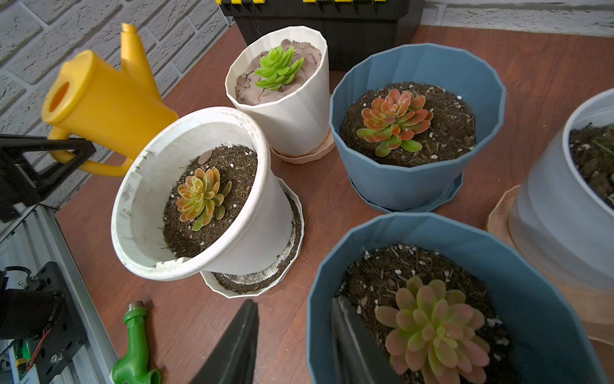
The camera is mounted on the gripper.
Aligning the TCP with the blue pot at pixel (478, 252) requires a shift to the right.
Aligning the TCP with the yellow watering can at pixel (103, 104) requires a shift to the left.
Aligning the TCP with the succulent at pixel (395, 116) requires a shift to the right.
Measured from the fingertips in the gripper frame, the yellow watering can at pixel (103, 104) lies 22.1 cm to the left, 5.8 cm up and 19.4 cm forward.
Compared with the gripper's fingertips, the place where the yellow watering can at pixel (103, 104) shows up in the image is higher.
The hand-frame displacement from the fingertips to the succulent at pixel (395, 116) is 9.1 cm to the right, 5.5 cm up and 14.5 cm forward.
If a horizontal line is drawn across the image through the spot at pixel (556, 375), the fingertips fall above it.
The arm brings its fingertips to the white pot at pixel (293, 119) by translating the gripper 0.6 cm to the left, 4.1 cm up and 21.1 cm forward.
